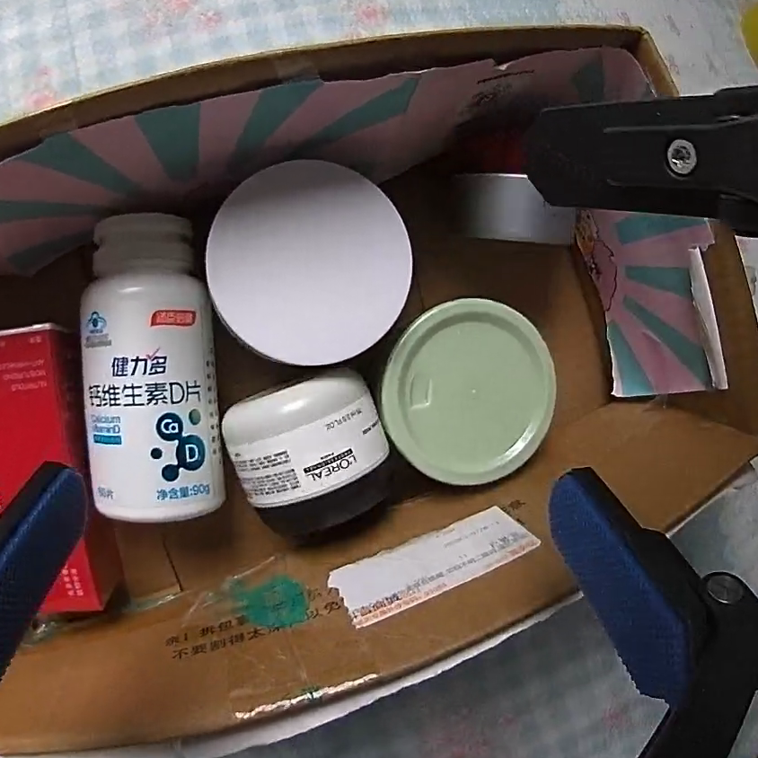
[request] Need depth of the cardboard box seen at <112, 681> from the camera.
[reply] Roughly 0.136 m
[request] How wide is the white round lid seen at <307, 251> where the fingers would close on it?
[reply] Roughly 0.067 m
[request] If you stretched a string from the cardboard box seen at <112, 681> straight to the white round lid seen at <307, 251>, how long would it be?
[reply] Roughly 0.154 m
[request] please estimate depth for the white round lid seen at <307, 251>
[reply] Roughly 0.176 m
